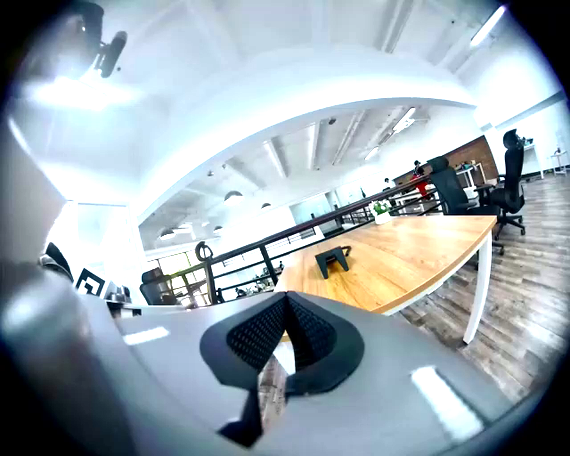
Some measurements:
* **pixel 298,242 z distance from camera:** 6.61 m
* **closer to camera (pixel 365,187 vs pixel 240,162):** pixel 240,162
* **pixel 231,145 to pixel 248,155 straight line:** 2.67 m
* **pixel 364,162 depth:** 5.37 m
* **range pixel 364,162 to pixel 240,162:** 5.31 m
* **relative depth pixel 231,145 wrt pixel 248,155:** -2.33 m
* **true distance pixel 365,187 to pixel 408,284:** 6.50 m
